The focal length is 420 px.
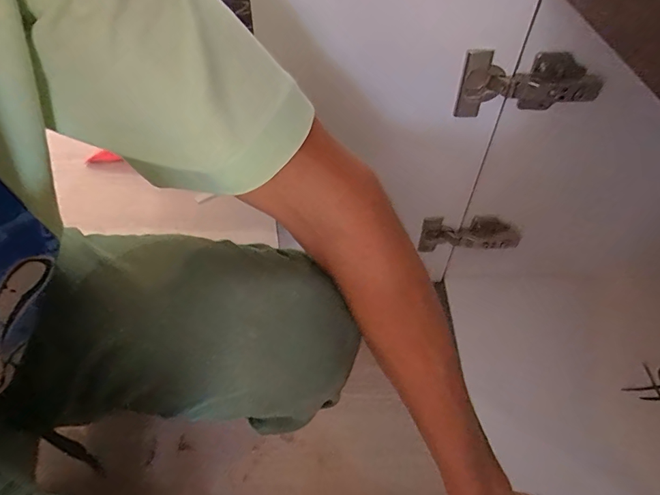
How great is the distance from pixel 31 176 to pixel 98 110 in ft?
0.195

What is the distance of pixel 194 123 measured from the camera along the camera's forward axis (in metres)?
0.205

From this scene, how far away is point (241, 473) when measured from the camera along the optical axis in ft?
1.704

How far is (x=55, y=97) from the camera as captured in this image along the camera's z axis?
21.8 centimetres

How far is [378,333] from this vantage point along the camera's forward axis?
0.879 ft

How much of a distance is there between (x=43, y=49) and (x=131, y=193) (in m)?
0.741

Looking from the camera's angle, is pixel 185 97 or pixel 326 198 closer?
pixel 185 97

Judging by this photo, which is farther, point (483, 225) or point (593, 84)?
point (483, 225)

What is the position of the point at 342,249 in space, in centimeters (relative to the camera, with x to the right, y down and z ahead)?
(0.8, 0.1, 25.7)

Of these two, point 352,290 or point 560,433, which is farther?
point 560,433

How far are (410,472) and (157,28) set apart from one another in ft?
1.718

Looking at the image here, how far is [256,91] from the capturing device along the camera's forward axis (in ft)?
0.745

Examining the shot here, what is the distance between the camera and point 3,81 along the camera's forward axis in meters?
0.192

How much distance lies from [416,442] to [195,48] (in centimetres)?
50.9

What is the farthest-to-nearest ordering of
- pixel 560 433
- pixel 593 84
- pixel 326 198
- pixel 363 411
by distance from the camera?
pixel 363 411, pixel 560 433, pixel 593 84, pixel 326 198

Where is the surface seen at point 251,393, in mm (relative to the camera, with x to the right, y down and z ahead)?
(-45, 84, 243)

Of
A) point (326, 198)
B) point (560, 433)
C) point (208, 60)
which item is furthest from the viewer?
point (560, 433)

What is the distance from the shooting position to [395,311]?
0.854 ft

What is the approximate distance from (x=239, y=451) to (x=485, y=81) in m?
0.511

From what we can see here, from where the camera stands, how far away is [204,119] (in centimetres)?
20.6

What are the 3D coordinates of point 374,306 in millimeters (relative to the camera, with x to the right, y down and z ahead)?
(28, 37, 262)

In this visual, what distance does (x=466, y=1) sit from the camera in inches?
15.06
